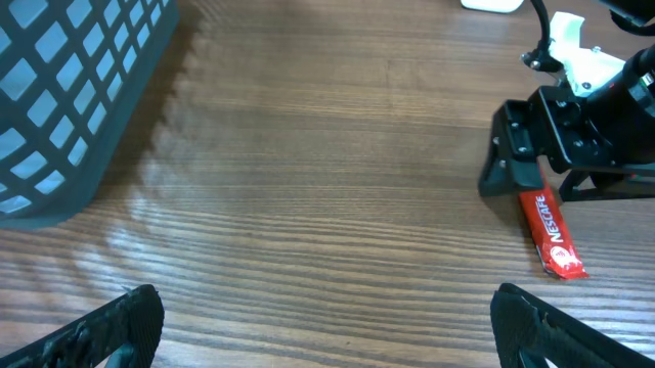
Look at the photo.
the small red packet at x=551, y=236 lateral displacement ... 184 millimetres right
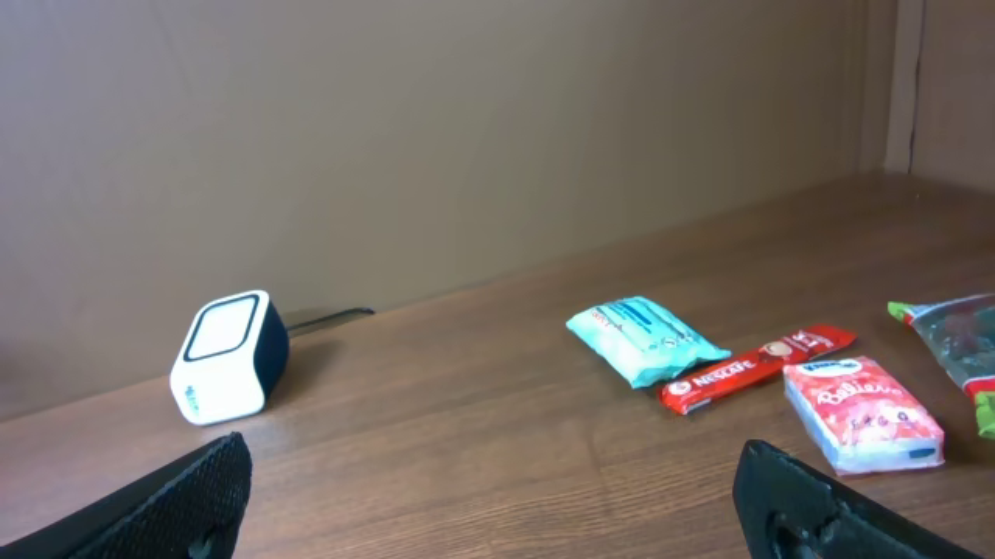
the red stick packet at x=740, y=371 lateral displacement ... 174 millimetres right
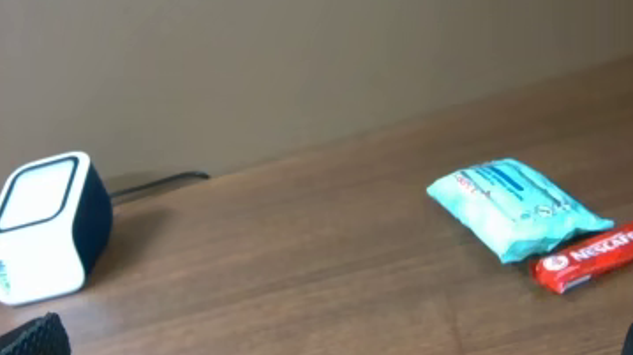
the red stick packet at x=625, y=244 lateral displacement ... 175 millimetres right
